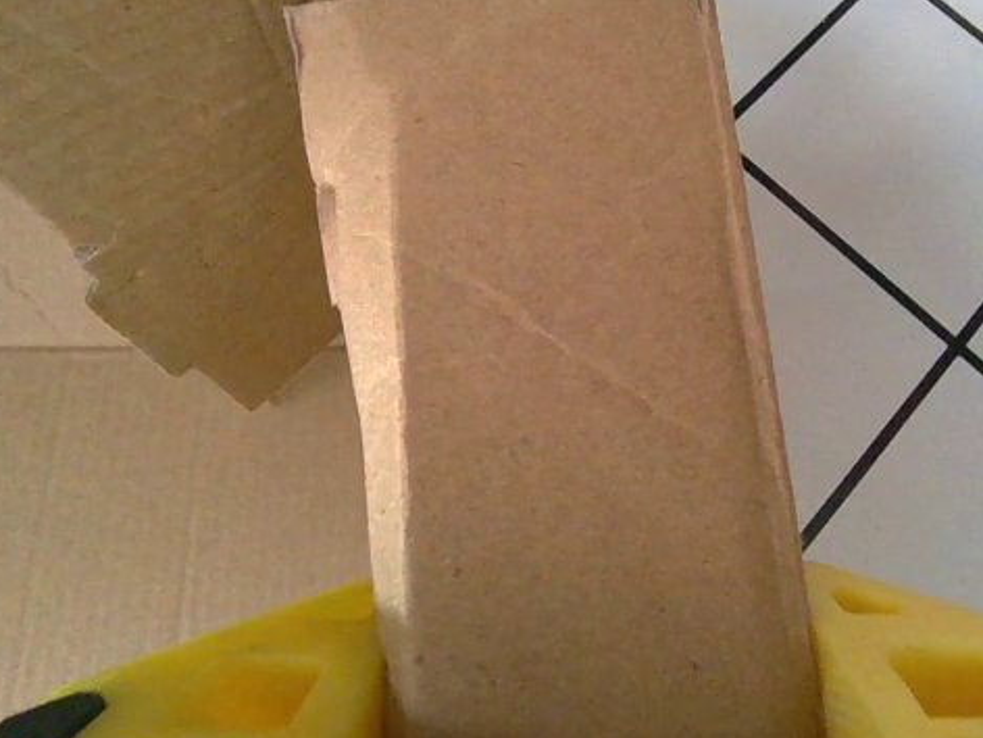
How far away from the fingertips is the box at (544, 357)?

0.035 meters

